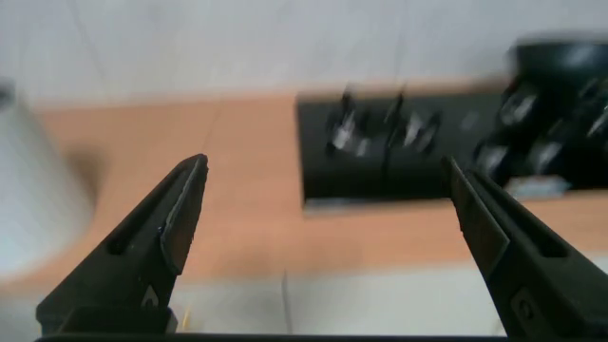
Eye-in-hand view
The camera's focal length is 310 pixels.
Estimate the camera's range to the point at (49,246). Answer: 42.9 cm.
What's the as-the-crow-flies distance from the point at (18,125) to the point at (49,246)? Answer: 17.0 cm.
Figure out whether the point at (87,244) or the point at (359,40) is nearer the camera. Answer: The point at (87,244).
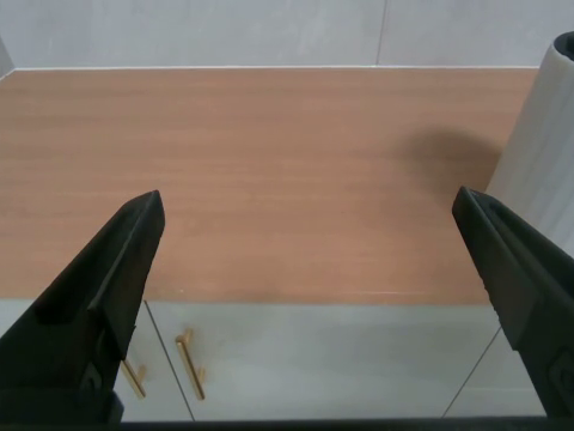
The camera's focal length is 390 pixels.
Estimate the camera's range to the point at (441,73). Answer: 76.1 cm.
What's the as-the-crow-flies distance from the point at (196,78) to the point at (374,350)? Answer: 57.5 cm.
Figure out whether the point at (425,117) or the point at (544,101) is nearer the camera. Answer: The point at (544,101).
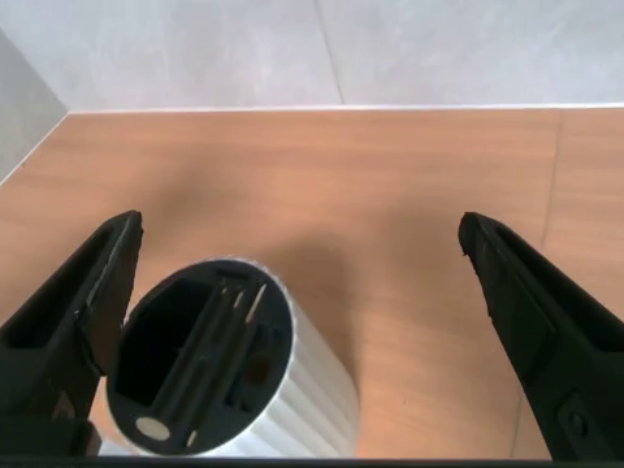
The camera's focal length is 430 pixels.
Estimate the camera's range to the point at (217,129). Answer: 81.8 cm.
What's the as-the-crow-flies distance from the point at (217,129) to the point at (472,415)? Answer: 65.4 cm.
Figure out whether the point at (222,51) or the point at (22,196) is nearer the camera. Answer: The point at (222,51).
